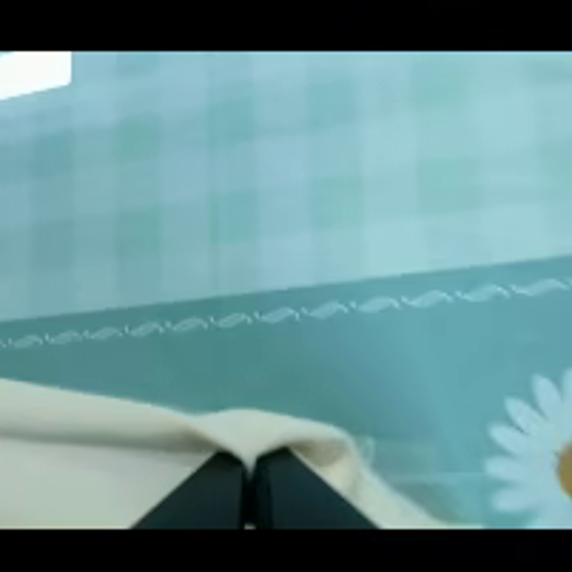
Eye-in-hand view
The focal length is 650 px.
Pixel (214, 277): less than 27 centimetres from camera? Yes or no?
No
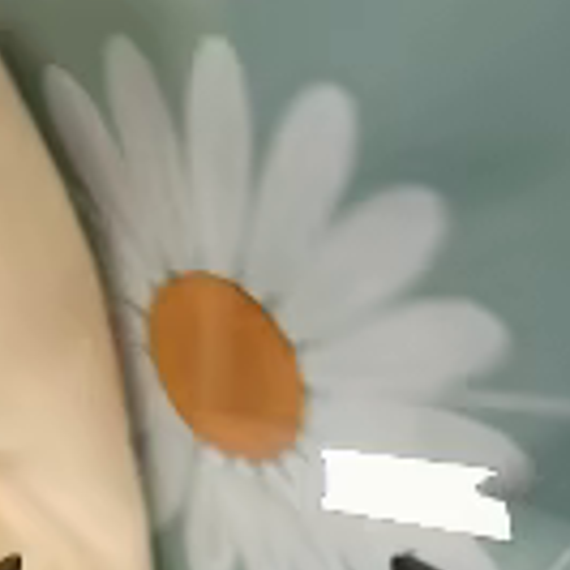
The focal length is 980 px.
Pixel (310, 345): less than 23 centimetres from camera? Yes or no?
Yes
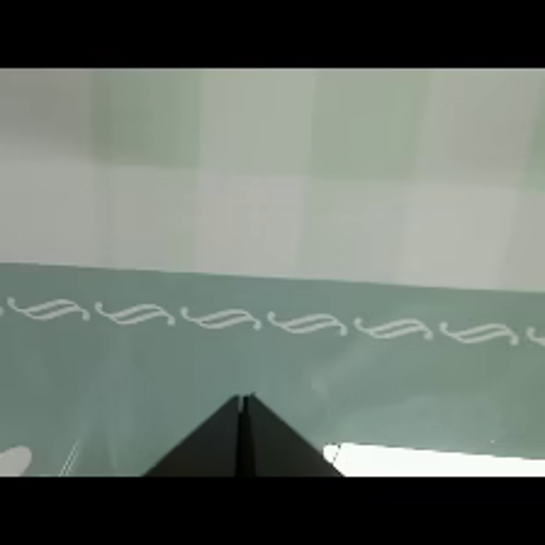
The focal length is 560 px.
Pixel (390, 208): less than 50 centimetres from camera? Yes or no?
Yes
